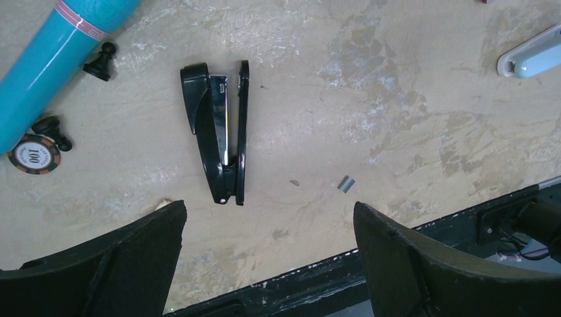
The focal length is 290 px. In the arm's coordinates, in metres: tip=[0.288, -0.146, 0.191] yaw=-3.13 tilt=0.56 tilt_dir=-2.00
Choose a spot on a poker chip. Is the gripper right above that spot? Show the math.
Poker chip: at (34, 156)
Spot straight below the gripper: (235, 134)
Offset right in the picture ~ -0.188 m
Offset up in the picture ~ -0.016 m
Picture right, in the arm's axes = (cos(yaw), sin(yaw)) = (cos(-3.13), sin(-3.13)) = (-1.000, -0.012)
Picture up, in the arm's axes = (-sin(yaw), cos(yaw)) = (0.012, -1.000)
Move = offset right * picture right + offset up * picture up = -0.188 * (-1.000, -0.012) + (-0.016) * (0.012, -1.000) = (0.188, 0.018) m
Target = tip + move = (0.288, -0.146) + (0.188, 0.018) = (0.476, -0.128) m
Length of the move = sqrt(0.188**2 + 0.018**2) = 0.189 m
Lined up (within 0.02 m)? 0.189 >= 0.02, so no
